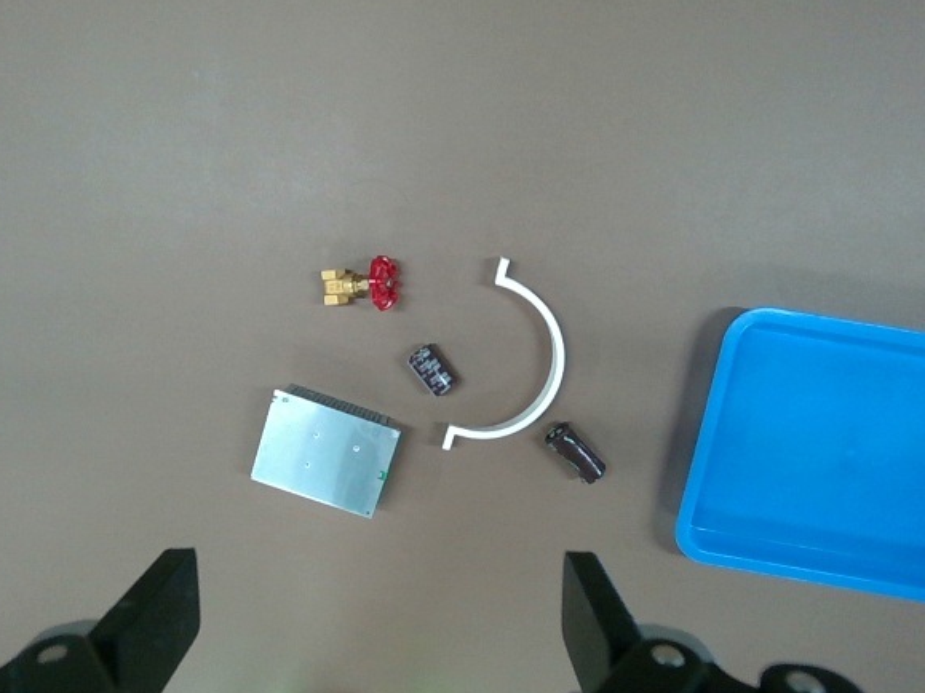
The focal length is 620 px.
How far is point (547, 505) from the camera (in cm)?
65.2
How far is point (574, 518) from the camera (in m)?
0.65
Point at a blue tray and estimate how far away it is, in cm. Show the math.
Position in the image: (805, 484)
Endpoints: (797, 578), (840, 320)
Size in pixels = √((840 - 797)² + (578 - 320)²) = 262 px
True size ≈ 26.2 cm
Distance = focal length · true size / size in pixels = 620 · 26.2 / 262 = 62.0 cm
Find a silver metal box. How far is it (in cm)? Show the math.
Position in the image: (326, 449)
Endpoints: (264, 429), (389, 470)
Size in pixels = √((389 - 264)² + (470 - 429)²) = 132 px
True size ≈ 13.0 cm
Distance = focal length · true size / size in pixels = 620 · 13.0 / 132 = 61.1 cm
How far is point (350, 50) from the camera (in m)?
0.58
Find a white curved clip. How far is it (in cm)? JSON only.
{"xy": [497, 431], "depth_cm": 61.6}
